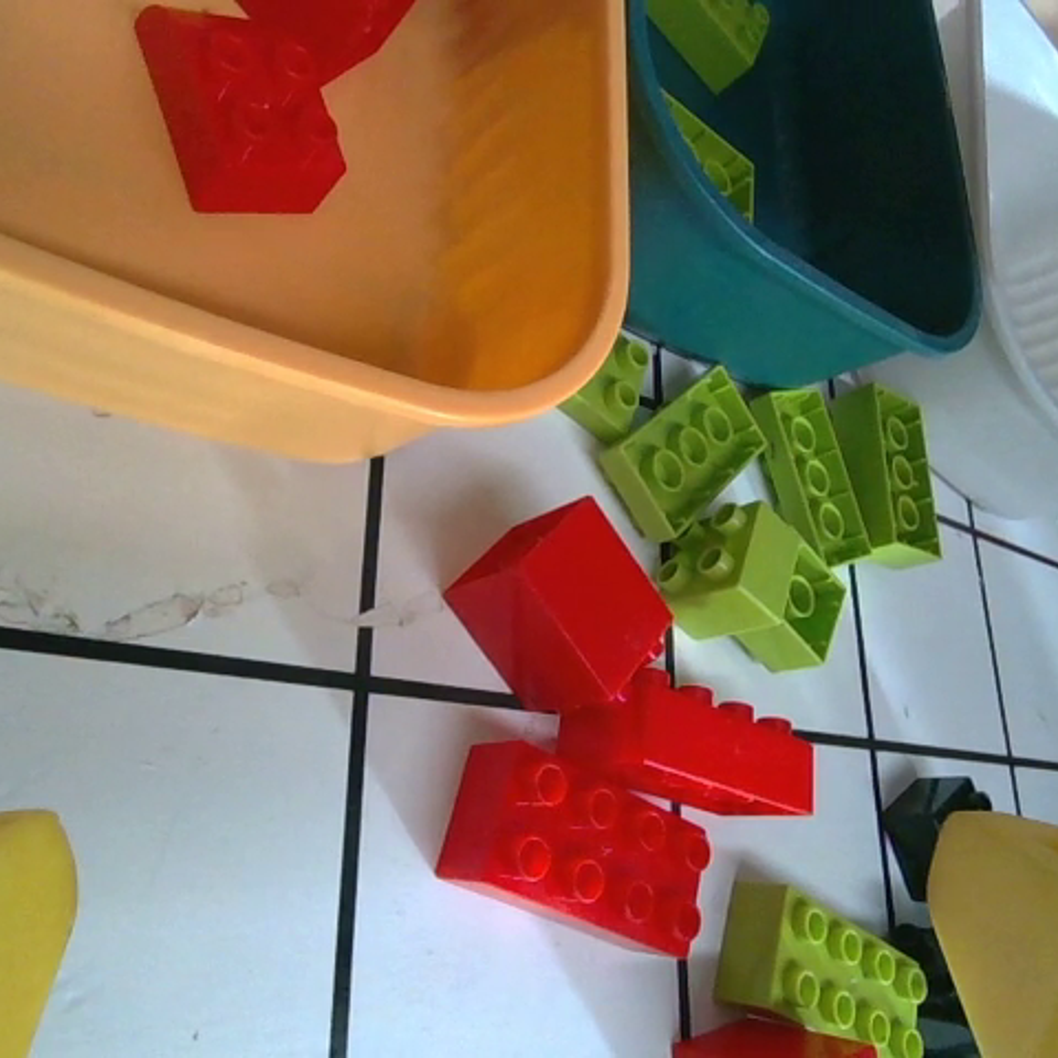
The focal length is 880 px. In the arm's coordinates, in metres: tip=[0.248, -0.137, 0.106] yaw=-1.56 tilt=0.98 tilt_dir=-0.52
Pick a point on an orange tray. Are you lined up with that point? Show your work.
Orange tray: at (51, 225)
Spot straight below the gripper: (192, 844)
Gap right in the image: about -0.045 m
Gap up in the image: about 0.120 m
Image right, in the arm's axes = (cos(yaw), sin(yaw)) = (cos(-1.56), sin(-1.56)) = (0.011, -1.000)
Image up, in the arm's axes = (-sin(yaw), cos(yaw)) = (1.000, 0.011)
Move = gap right * image right + gap up * image up = -0.045 * (0.011, -1.000) + 0.120 * (1.000, 0.011) = (0.120, 0.046) m
Target = tip + move = (0.248, -0.137) + (0.120, 0.046) = (0.368, -0.091) m
Length of the move = sqrt(0.120^2 + 0.046^2) = 0.129 m
Lined up (within 0.02 m)? 0.129 >= 0.02, so no
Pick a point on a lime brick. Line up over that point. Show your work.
Lime brick: at (794, 959)
Spot straight below the gripper: (192, 844)
Gap right in the image: about 0.155 m
Gap up in the image: about -0.030 m
Image right, in the arm's axes = (cos(yaw), sin(yaw)) = (cos(-1.56), sin(-1.56)) = (0.011, -1.000)
Image up, in the arm's axes = (-sin(yaw), cos(yaw)) = (1.000, 0.011)
Move = gap right * image right + gap up * image up = 0.155 * (0.011, -1.000) + (-0.030) * (1.000, 0.011) = (-0.028, -0.155) m
Target = tip + move = (0.248, -0.137) + (-0.028, -0.155) = (0.220, -0.292) m
Length of the move = sqrt((-0.028)^2 + (-0.155)^2) = 0.158 m
Lined up before the move (within 0.02 m)? 0.158 >= 0.02, so no
